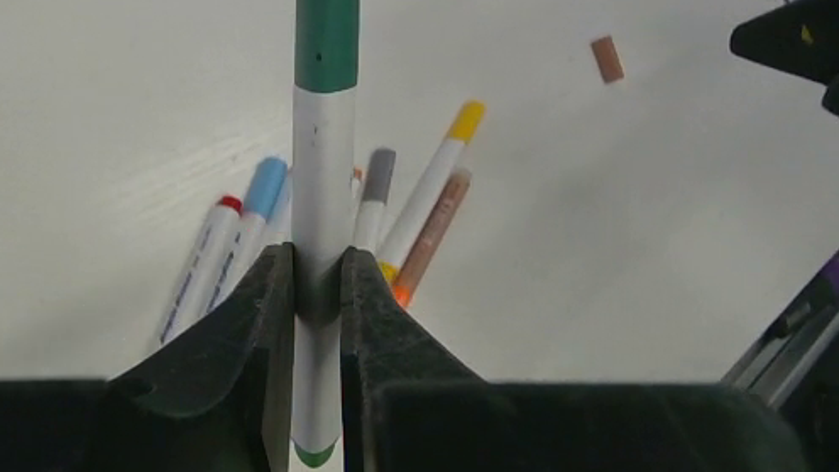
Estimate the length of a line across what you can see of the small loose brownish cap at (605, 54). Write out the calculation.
Physical size ≈ 3.2 cm
Opposite edges: (599, 37), (615, 82)
Size in pixels = √((615 − 599)² + (82 − 37)²) = 48 px
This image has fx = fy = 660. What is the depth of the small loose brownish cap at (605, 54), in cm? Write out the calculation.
Distance from the camera = focal length × physical size ÷ size in pixels = 660 × 3.2 ÷ 48 = 44.0 cm
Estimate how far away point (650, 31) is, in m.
0.485
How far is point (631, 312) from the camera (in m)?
0.419
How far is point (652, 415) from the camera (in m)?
0.033
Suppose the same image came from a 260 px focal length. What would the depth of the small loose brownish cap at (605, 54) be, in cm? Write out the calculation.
Distance from the camera = focal length × physical size ÷ size in pixels = 260 × 3.2 ÷ 48 = 17.3 cm
